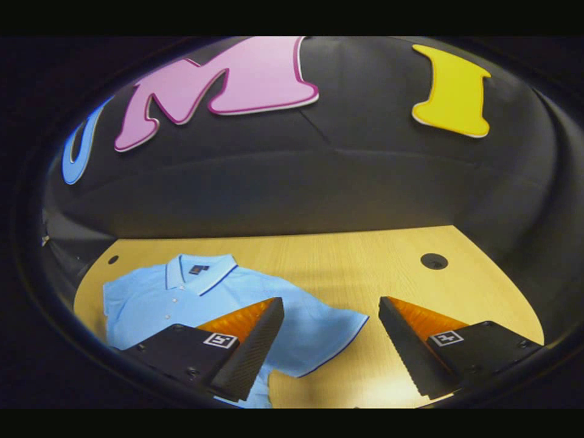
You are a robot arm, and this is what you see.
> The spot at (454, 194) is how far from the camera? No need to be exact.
Close to 290 millimeters.
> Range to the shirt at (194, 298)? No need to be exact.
About 261 millimeters.
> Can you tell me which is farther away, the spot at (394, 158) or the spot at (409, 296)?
I'd go with the spot at (394, 158).
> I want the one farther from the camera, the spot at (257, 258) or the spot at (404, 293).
the spot at (257, 258)
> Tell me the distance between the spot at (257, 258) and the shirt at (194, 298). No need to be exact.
Around 163 millimeters.
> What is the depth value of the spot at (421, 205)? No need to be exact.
330 millimeters, roughly.
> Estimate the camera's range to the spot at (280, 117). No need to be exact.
Maybe 229 millimeters.
